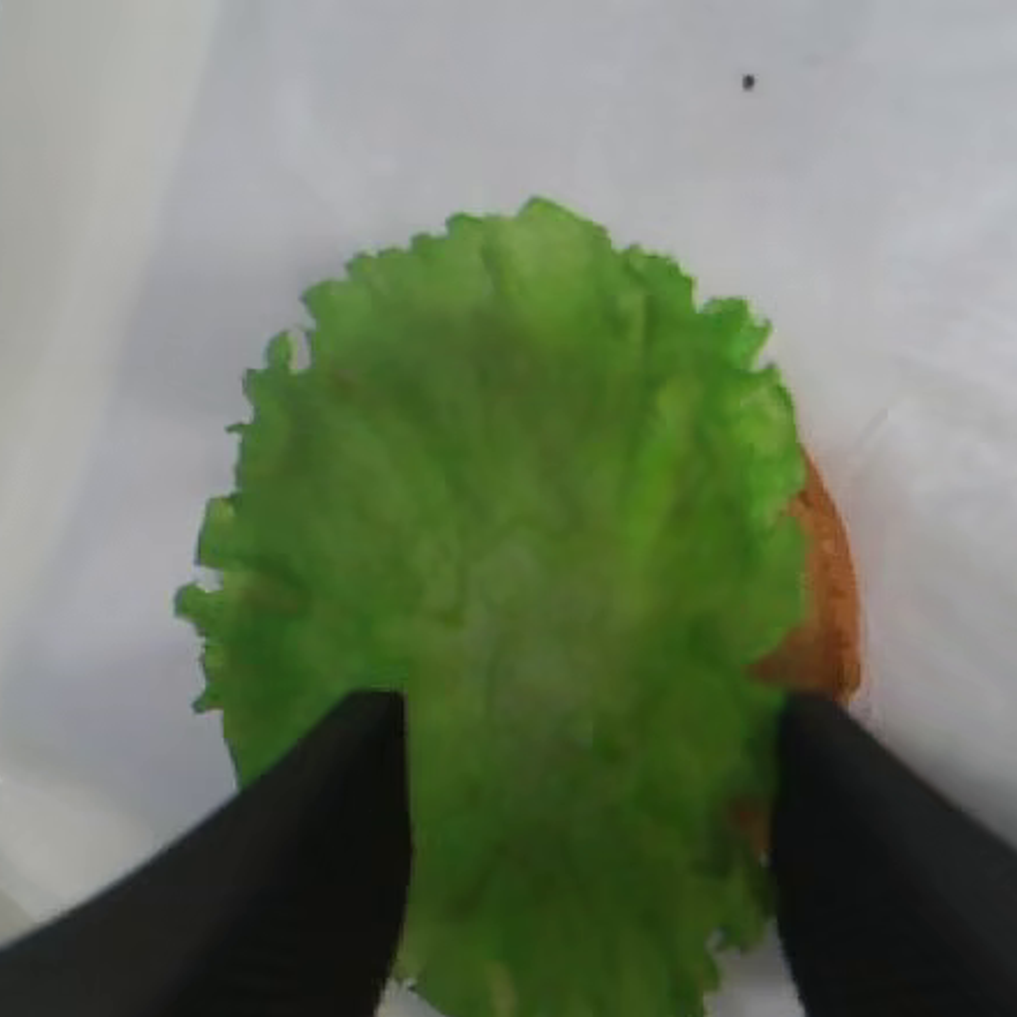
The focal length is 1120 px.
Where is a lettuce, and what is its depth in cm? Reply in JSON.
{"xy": [510, 623], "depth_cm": 15.7}
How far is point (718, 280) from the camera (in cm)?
16.6
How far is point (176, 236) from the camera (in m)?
0.205
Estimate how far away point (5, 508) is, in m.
0.222
